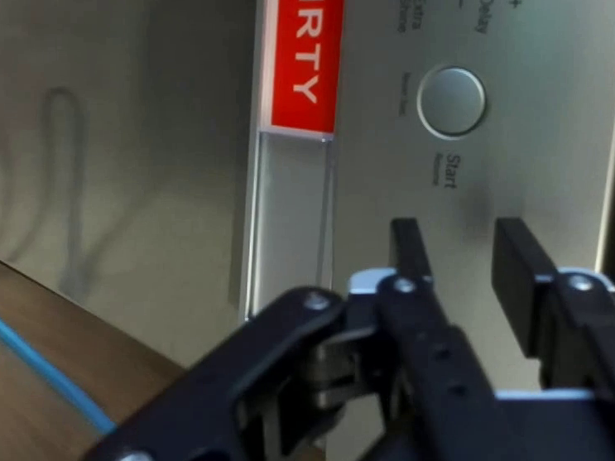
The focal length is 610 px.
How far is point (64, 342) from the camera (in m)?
0.41
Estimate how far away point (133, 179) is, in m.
0.34
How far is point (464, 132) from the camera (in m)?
0.19
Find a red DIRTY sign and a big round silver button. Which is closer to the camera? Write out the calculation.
Red DIRTY sign: pixel (309, 27), depth ~ 23.1 cm
Big round silver button: pixel (452, 102), depth ~ 19.1 cm
Compare the depths: 19.1 < 23.1
Answer: big round silver button
